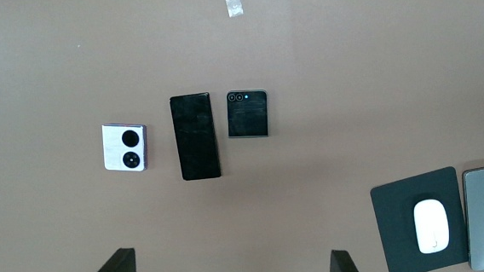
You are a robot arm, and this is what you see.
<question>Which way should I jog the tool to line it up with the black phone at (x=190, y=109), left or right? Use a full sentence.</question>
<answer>Relative to the end effector, the black phone at (x=190, y=109) falls on the left.</answer>
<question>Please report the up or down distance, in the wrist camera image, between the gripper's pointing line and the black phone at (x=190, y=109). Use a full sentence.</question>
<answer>The gripper's vertical error to the black phone at (x=190, y=109), expressed in its own frame, is 65 millimetres up.</answer>
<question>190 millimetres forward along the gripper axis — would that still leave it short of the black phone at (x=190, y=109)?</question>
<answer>Yes.</answer>
